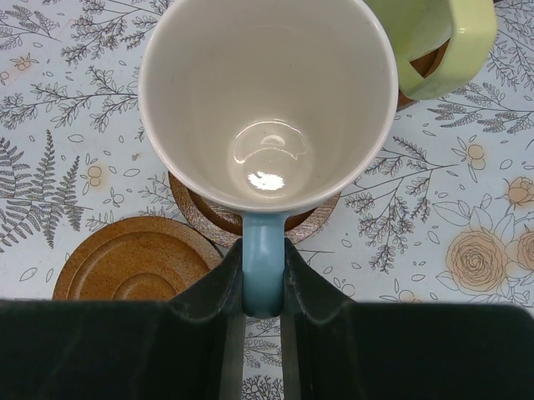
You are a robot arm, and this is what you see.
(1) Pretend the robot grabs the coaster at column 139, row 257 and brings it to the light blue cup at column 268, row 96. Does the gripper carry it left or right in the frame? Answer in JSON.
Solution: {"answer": "right"}
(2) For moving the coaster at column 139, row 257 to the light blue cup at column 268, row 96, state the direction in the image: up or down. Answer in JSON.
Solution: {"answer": "up"}
